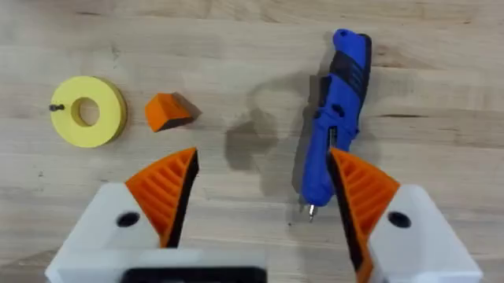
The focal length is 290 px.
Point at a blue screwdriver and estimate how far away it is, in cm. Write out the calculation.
Pixel: (335, 118)
Edge pixels: (317, 206), (355, 33)
Span in pixels = √((355 - 317)² + (206 - 33)²) = 177 px
Actual span ≈ 20.0 cm
Distance = focal length × actual span / span in pixels = 290 × 20.0 / 177 = 32.8 cm
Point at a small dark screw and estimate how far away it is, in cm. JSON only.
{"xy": [57, 108], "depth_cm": 34.7}
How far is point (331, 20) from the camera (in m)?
0.35
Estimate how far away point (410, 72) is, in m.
0.35
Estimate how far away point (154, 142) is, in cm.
37.3
